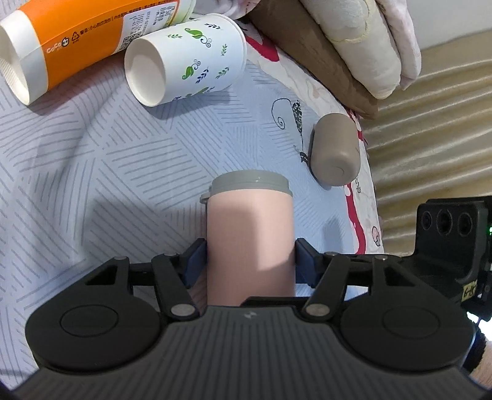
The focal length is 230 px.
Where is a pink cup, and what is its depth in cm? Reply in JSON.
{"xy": [249, 240], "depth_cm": 12.8}
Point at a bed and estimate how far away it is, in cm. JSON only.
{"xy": [92, 172], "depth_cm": 11.4}
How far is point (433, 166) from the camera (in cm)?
78.9
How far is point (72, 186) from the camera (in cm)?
10.2
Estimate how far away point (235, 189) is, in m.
0.135
